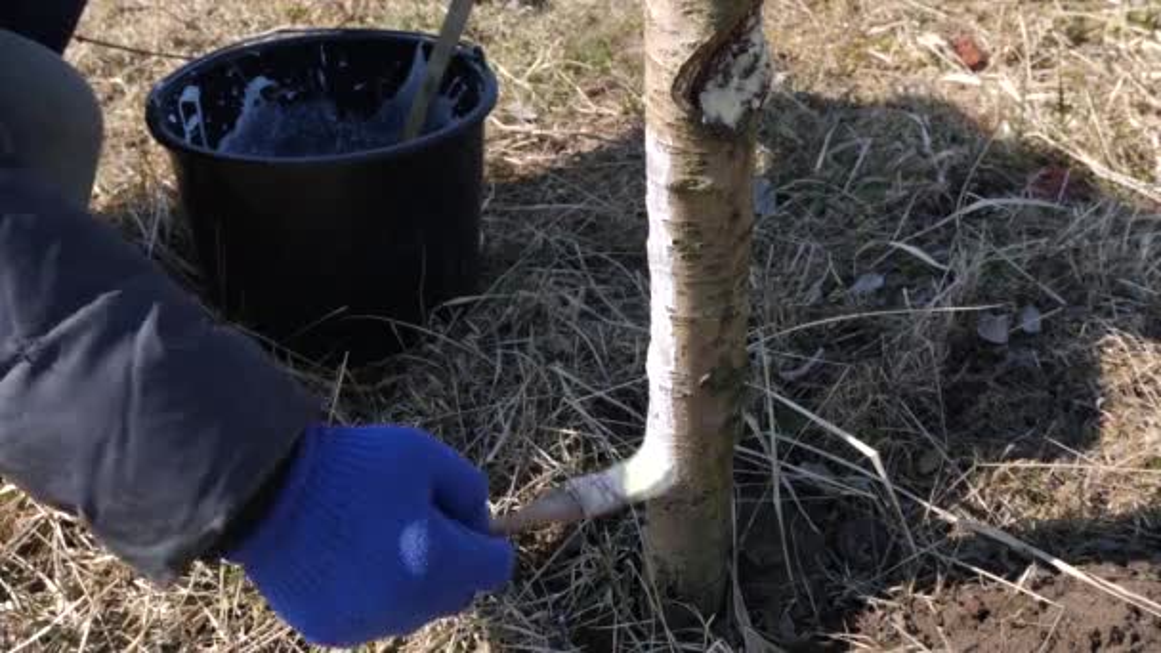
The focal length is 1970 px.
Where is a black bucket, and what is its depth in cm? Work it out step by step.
Position in the image: (325, 189)
Endpoints: (207, 56), (432, 308)
Size in the image = √((432 - 207)² + (308 - 56)²) = 338 px
True size ≈ 28.7 cm
Distance from the camera = focal length × true size / size in the image = 1970 × 28.7 / 338 = 167.3 cm
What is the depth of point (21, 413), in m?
1.183
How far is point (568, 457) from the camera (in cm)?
156.0
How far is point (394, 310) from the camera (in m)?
1.694
